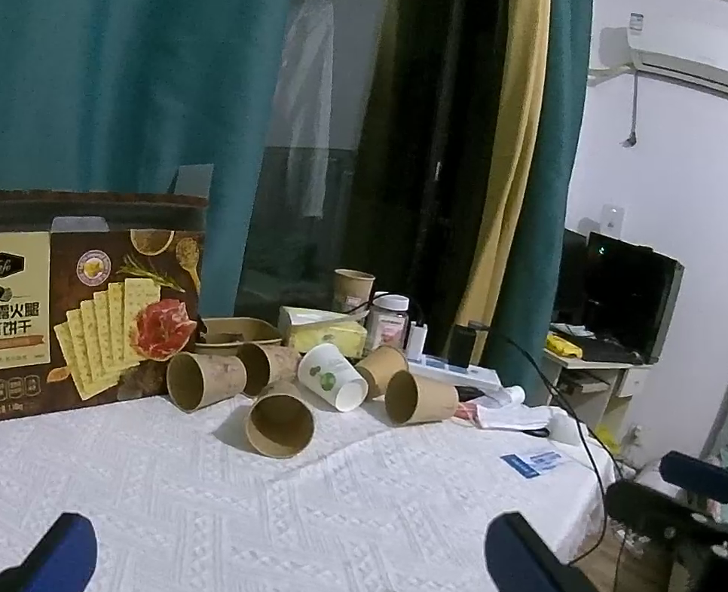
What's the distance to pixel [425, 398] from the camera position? 0.60 meters.
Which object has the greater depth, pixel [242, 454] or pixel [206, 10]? Pixel [206, 10].
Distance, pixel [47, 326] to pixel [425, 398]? 0.47 meters.
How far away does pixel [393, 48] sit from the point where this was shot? 1.41 meters.
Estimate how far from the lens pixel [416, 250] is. 1.38 meters.
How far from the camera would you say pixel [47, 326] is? 0.42 meters.
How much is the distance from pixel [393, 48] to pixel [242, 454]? 1.41 meters.
